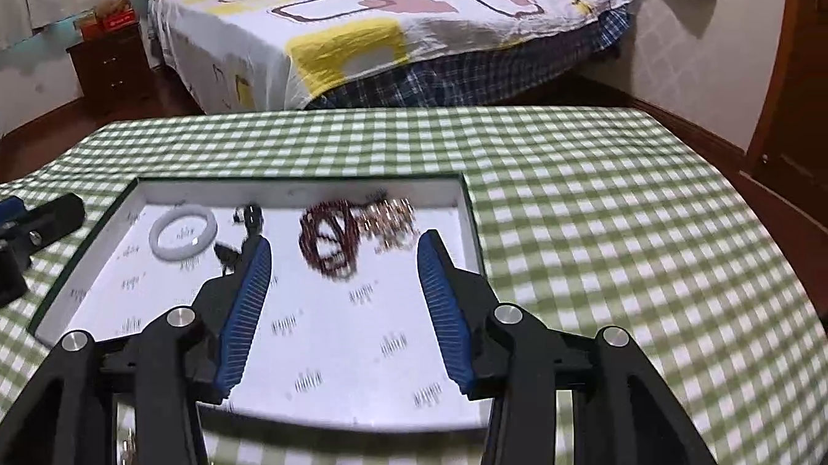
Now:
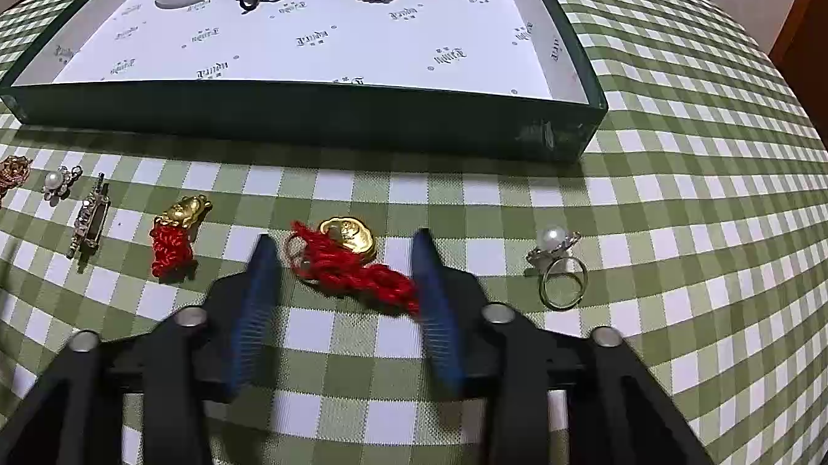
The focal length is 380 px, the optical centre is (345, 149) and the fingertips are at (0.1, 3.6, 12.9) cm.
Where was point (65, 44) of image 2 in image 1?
[77, 286]
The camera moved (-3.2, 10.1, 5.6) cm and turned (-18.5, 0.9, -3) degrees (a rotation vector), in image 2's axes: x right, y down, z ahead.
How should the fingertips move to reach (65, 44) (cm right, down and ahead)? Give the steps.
Same point in image 1: (77, 286)
Lens distortion: too large to triangulate
Depth by eye ≈ 22.0 cm
Right of the camera ≈ -21.2 cm
Down from the camera ≈ -7.9 cm
Offset = (right, down, depth) - fingertips = (-21.2, -7.9, 22.0) - (0.1, 3.6, 12.9) = (-21.3, -11.5, 9.1) cm
Is that point where the fingertips would close? no
